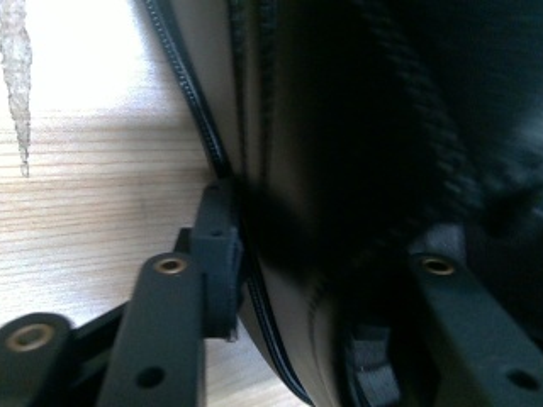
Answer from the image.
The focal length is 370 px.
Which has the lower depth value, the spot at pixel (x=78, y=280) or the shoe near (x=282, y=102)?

shoe near (x=282, y=102)

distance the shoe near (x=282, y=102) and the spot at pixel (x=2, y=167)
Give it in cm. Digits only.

9.9

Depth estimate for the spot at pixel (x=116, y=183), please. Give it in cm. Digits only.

12.5

